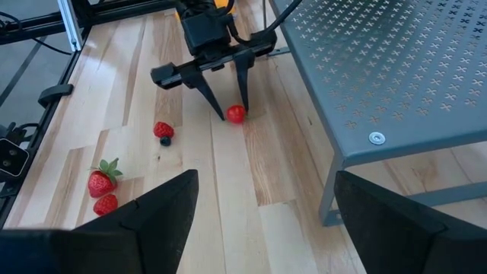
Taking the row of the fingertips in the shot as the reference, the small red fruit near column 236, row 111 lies above it.
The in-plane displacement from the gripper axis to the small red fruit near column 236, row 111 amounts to 2 cm left and 3 cm down.
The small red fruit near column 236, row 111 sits 24 cm from the gripper's fingertips.
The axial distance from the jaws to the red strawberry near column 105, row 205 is 14 cm.
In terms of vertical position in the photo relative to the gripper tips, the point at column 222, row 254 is further down.
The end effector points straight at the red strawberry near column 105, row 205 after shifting 17 cm left and 12 cm down.
